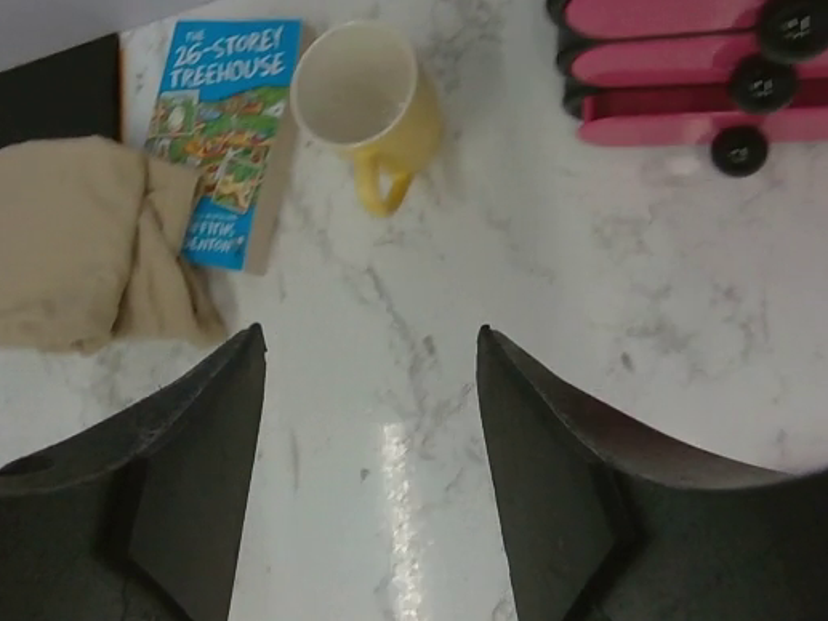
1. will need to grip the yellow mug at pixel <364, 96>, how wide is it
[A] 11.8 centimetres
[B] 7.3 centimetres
B
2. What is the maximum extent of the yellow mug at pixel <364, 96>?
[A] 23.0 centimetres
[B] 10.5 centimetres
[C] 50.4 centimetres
B
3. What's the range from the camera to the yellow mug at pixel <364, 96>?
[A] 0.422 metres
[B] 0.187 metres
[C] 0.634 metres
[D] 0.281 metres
A
